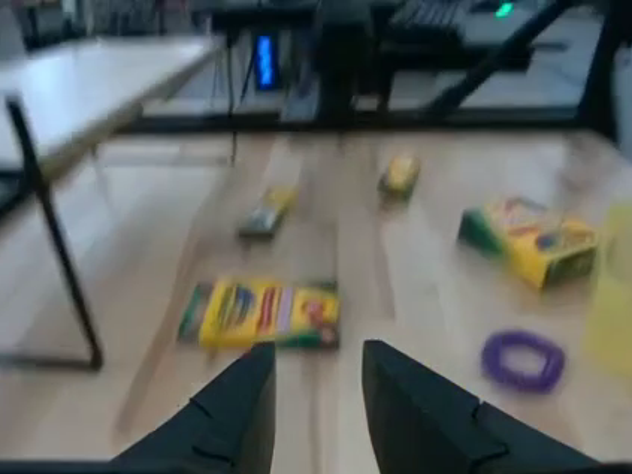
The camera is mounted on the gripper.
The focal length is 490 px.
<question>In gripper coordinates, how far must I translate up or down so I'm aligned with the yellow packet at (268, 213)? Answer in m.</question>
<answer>down 0.050 m</answer>
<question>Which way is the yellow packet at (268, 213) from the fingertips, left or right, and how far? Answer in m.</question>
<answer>left 0.022 m</answer>
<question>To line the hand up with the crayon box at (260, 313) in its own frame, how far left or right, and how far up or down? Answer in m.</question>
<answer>left 0.024 m, down 0.093 m</answer>
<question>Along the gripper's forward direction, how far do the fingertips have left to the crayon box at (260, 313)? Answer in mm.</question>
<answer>227 mm</answer>
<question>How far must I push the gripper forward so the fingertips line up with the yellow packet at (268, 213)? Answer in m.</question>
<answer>0.366 m</answer>
